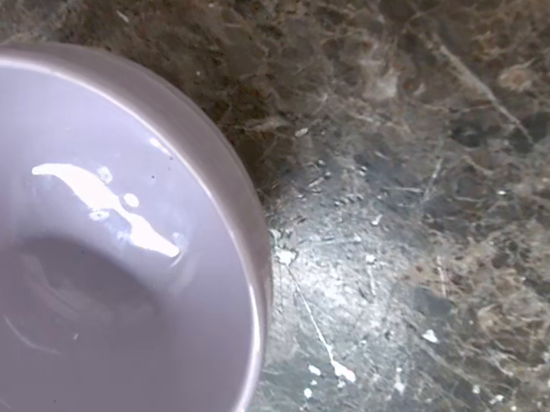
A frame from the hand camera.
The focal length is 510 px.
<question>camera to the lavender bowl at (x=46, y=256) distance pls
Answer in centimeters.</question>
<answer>17.3cm</answer>
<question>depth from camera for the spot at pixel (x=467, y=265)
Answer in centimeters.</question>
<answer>17.3cm</answer>
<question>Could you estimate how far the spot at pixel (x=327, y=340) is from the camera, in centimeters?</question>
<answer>19.3cm</answer>
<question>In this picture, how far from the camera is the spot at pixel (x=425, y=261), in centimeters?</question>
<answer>17.5cm</answer>
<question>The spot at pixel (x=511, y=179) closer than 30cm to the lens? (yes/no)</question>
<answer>Yes</answer>
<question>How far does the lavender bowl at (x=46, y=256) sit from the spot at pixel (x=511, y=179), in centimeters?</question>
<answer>15.2cm</answer>
